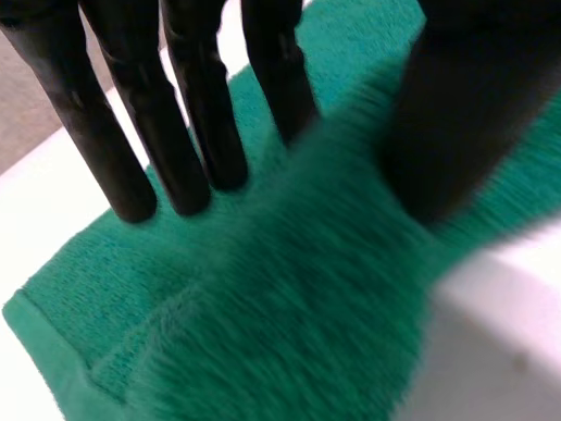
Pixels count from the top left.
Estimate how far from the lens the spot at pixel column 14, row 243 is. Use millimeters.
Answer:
328
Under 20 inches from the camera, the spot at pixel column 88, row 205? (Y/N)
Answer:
Y.
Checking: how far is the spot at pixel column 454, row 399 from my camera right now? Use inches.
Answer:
3.9
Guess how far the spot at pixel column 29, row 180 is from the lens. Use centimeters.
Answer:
44.3
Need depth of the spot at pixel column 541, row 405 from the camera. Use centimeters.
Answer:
9.0
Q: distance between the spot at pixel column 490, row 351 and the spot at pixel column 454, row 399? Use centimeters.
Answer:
1.4
